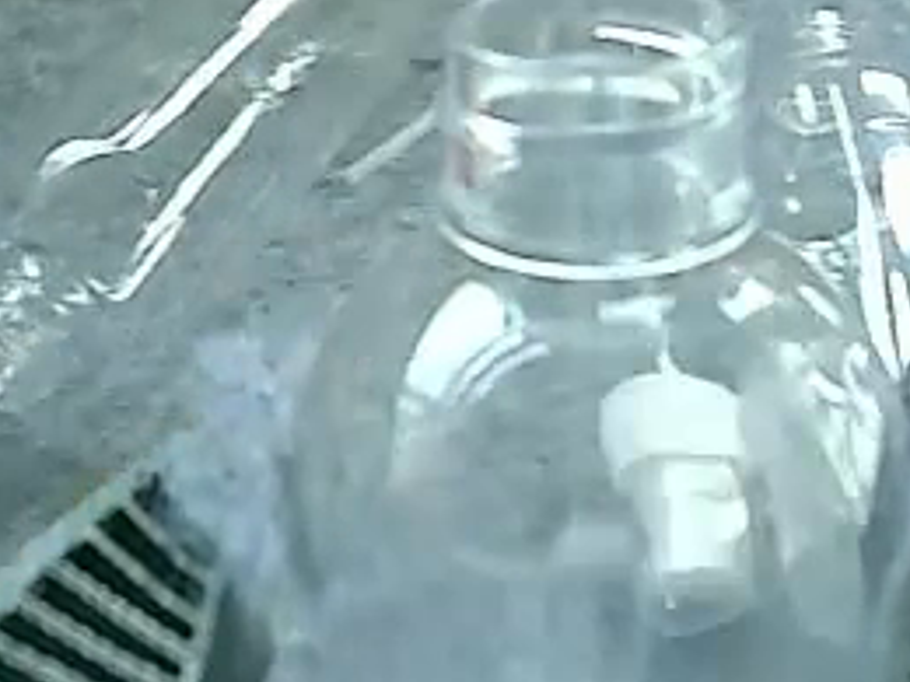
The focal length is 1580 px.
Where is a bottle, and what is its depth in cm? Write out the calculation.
Location: (614, 466)
Edge pixels: (288, 503), (866, 503)
Size in the image = 866 - 288 = 578 px
True size ≈ 4.0 cm
Distance from the camera = focal length * true size / size in the image = 1580 * 4.0 / 578 = 10.9 cm
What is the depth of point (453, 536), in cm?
11.0
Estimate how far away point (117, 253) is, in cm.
27.4
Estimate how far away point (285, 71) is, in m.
0.310
